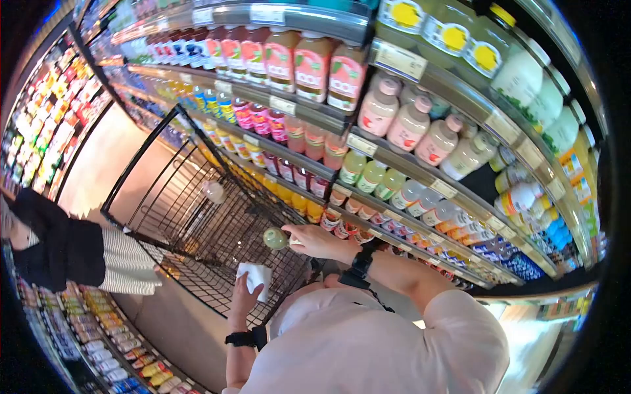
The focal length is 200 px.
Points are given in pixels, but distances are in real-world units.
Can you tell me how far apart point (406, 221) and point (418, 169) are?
30.1 cm

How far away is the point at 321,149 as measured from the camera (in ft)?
1.917

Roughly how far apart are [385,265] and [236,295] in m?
0.359

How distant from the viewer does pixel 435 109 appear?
1.288 feet

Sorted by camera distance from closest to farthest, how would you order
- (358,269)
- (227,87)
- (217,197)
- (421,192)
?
(358,269), (227,87), (421,192), (217,197)

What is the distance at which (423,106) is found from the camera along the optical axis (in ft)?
0.949

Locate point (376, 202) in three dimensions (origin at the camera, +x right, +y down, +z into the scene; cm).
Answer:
(22.7, 5.0, 62.1)

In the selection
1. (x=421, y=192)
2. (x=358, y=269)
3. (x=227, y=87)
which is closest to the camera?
(x=358, y=269)

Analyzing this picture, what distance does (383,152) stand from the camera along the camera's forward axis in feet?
1.332

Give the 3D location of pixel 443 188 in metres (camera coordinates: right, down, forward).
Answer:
(0.311, 0.004, 0.378)

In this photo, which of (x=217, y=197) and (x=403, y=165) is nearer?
(x=403, y=165)

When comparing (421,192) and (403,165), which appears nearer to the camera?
(403,165)

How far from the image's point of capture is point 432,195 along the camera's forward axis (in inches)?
19.93

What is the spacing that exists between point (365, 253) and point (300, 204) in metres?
0.693

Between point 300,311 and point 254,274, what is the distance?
0.282 meters

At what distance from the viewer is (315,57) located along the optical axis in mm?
293

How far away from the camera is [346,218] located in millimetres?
941

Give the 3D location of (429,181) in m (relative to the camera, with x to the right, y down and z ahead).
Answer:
(0.275, -0.013, 0.389)

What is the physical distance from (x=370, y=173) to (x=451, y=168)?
0.844 ft

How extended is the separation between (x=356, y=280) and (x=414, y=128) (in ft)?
1.100

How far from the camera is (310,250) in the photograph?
424 millimetres

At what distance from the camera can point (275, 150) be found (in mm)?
655
